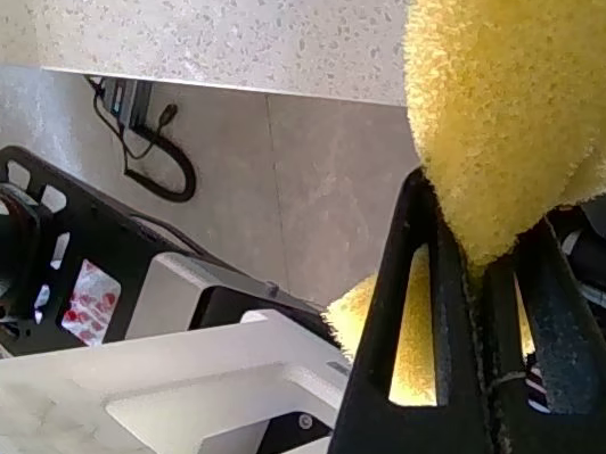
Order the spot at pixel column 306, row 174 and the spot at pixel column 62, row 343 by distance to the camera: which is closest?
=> spot at pixel column 62, row 343
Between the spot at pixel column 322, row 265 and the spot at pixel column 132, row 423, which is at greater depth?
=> spot at pixel column 322, row 265
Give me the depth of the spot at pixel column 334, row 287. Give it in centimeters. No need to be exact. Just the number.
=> 167
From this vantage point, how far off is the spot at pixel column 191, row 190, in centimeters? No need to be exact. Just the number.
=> 187
